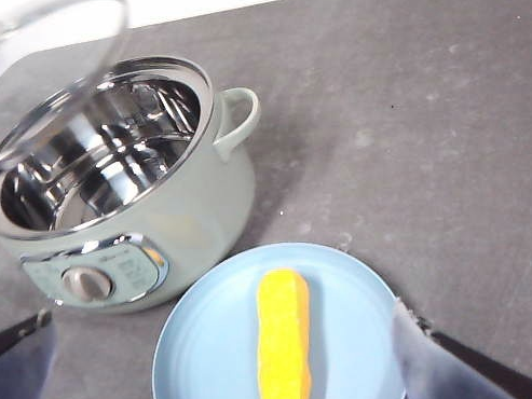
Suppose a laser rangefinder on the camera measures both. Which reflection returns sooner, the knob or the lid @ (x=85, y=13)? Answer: the knob
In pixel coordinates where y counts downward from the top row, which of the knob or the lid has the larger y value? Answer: the knob
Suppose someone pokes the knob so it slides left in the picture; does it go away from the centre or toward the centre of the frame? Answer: away from the centre
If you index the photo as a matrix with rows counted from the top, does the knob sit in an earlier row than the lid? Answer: no
